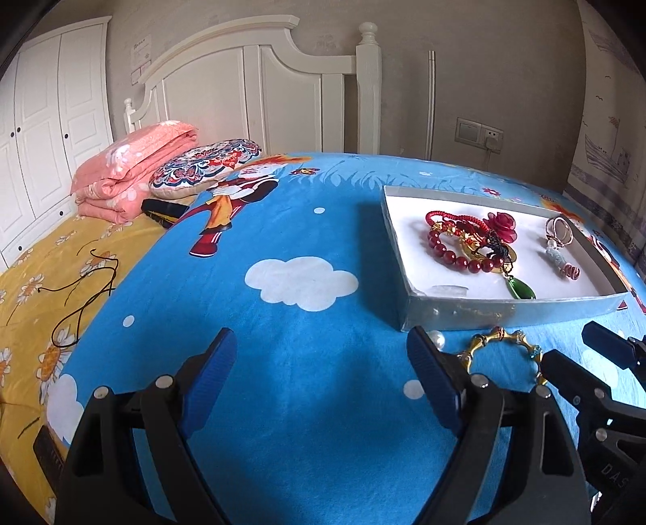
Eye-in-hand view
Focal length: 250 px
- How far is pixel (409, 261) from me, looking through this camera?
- 0.201 metres.
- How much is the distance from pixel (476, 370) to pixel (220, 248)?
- 0.240 metres.
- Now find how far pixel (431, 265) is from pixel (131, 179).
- 0.995 metres.
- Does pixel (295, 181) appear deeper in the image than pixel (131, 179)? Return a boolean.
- False
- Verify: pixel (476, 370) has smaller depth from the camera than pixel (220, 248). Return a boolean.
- True
